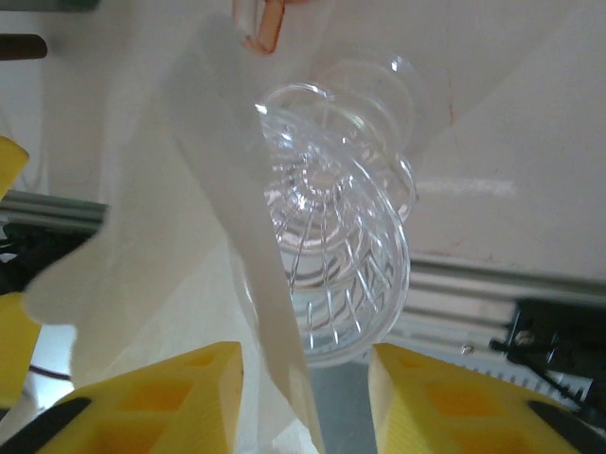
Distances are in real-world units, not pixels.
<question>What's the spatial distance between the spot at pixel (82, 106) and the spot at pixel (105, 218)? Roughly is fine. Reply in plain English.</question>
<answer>Approximately 13 cm.</answer>
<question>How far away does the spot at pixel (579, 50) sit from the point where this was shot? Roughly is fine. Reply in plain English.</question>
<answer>About 22 cm from the camera.</answer>
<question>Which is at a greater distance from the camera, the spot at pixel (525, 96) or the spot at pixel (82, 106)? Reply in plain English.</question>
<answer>That would be the spot at pixel (82, 106).</answer>
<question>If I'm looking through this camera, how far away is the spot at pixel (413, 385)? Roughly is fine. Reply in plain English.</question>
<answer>Approximately 7 cm.</answer>
